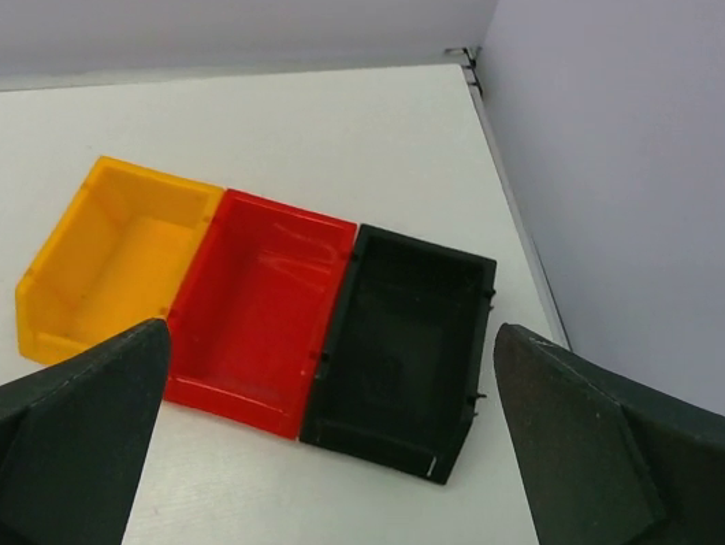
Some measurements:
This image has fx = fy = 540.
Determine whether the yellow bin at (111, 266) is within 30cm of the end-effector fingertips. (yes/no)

no

